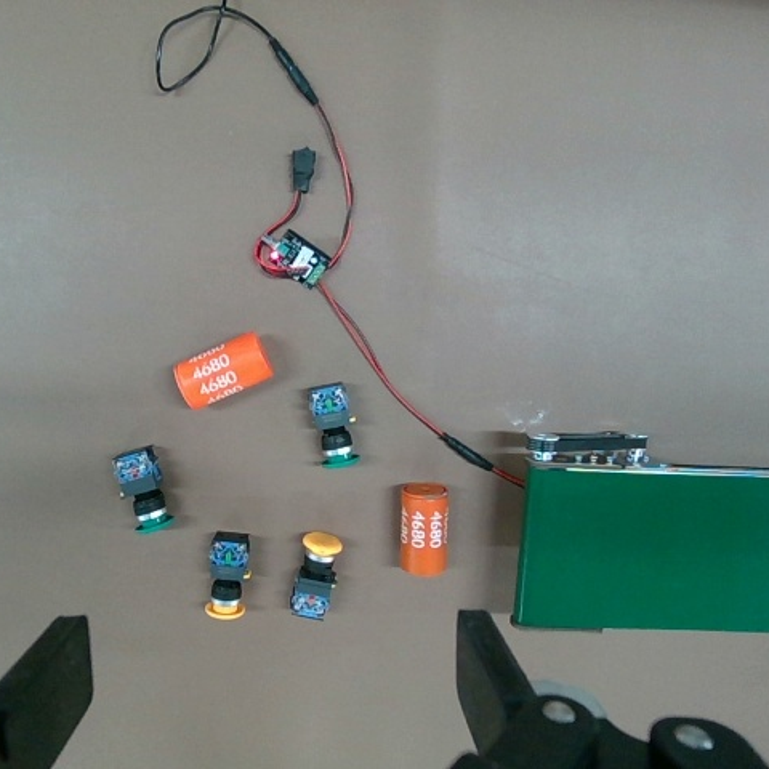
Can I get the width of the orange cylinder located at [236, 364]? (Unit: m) 0.045
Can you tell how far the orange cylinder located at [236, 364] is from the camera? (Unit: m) 0.554
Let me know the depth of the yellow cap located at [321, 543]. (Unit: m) 0.597
